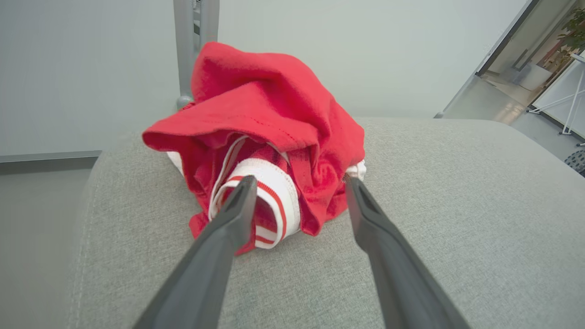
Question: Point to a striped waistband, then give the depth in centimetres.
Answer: (274, 192), 13 centimetres

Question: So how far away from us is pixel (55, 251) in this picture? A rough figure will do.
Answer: 45 centimetres

